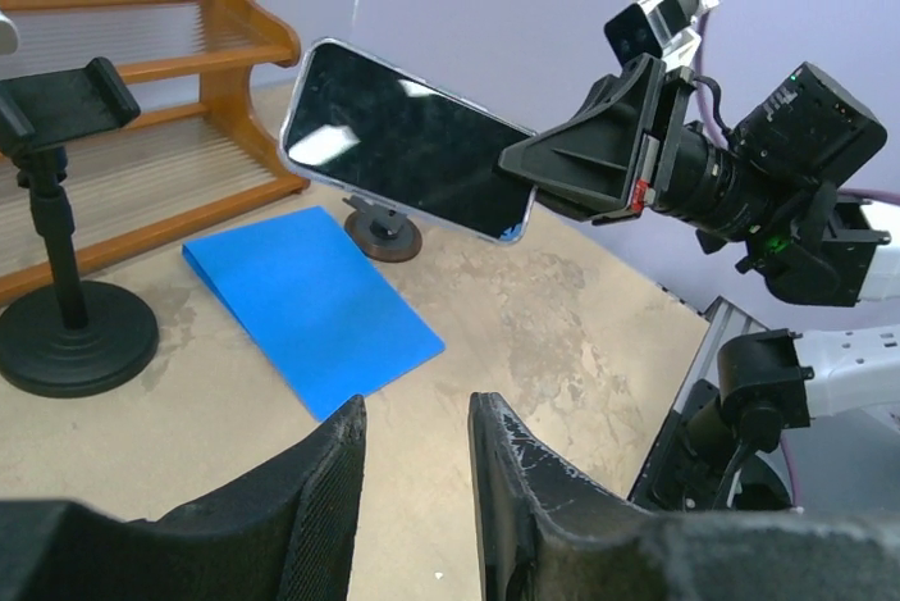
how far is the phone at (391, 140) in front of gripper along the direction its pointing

0.197 m.

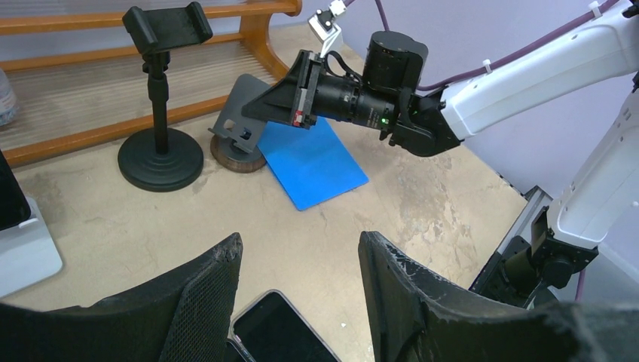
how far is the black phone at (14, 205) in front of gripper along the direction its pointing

0.112 m.

